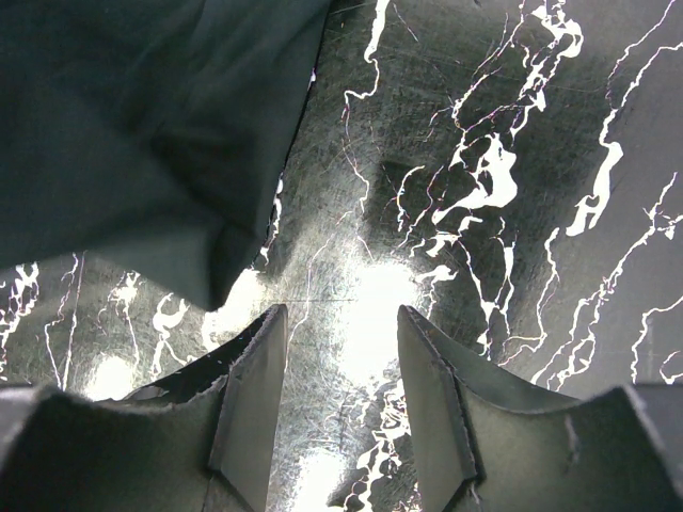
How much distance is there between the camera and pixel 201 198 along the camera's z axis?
0.28m

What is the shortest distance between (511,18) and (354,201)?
127 mm

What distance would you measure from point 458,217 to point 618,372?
0.13 metres

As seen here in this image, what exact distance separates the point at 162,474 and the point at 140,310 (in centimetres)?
28.2

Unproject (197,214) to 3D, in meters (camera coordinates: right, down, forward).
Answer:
(-0.100, -0.031, 0.283)

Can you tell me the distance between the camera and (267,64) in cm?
24.6

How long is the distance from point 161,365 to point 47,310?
0.11 meters

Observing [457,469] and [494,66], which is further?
[494,66]

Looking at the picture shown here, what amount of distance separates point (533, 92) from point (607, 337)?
0.14m

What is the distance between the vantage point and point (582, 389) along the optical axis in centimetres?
24.7

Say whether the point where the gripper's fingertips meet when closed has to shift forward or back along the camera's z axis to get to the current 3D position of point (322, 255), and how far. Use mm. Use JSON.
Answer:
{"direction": "forward", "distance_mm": 117}

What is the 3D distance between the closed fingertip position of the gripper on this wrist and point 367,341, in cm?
12.8

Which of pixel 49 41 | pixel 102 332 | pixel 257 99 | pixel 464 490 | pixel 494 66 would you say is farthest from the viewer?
pixel 102 332

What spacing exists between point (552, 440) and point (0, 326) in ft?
1.42

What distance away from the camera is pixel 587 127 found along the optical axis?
218mm

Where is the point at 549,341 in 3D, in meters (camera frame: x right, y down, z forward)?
(0.120, 0.048, 0.245)

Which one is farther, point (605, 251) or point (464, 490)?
point (605, 251)

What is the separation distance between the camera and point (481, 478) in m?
0.06

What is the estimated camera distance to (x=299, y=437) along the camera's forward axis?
30.0 centimetres

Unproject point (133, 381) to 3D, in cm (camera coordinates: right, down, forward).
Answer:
(-16.6, 9.4, 32.4)

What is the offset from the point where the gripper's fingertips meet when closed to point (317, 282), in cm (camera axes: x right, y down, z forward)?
(-1.7, -0.5, 12.2)

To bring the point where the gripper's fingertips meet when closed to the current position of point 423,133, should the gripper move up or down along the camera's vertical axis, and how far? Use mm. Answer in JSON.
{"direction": "up", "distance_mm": 91}

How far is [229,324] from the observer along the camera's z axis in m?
0.29

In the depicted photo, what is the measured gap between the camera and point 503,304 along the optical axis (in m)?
0.25

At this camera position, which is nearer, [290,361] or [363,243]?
[363,243]

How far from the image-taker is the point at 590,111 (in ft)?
0.71

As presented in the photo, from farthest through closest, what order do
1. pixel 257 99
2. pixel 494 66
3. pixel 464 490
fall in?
pixel 257 99, pixel 494 66, pixel 464 490
